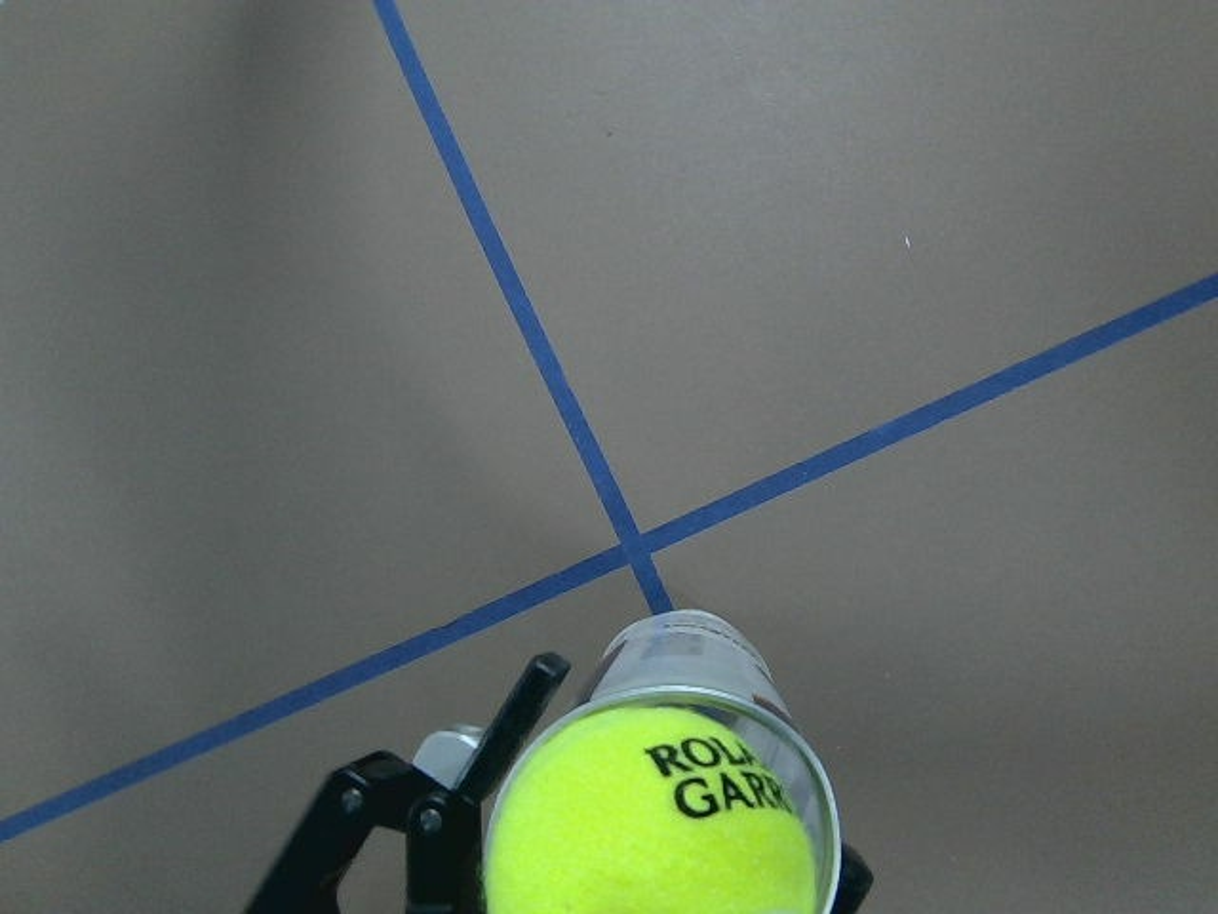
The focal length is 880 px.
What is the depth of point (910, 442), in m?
0.398
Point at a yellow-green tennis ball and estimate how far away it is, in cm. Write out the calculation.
Pixel: (640, 810)
Opposite edges: (497, 810), (792, 810)
Apparent size = 792 - 497 = 295 px
True size ~ 5.5 cm
Distance = focal length * true size / apparent size = 880 * 5.5 / 295 = 16.4 cm
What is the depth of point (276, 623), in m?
0.425
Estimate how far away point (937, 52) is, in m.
0.410
